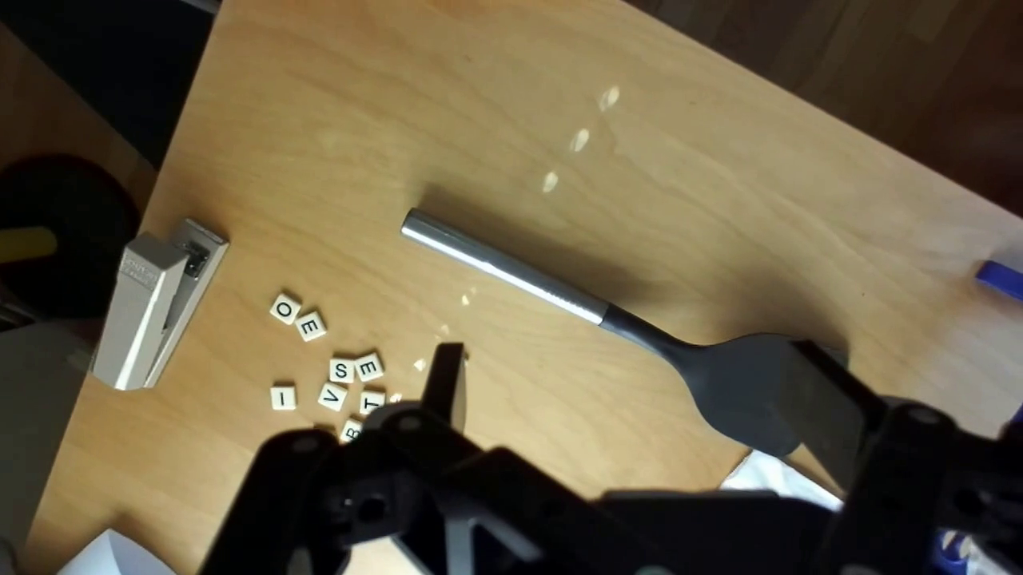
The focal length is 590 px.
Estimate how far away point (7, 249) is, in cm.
115.5
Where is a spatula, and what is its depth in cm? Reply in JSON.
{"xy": [512, 272], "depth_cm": 41.1}
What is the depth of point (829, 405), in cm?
13.5
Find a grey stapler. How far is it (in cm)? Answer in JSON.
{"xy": [155, 303], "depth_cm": 41.4}
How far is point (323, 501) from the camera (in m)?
0.100
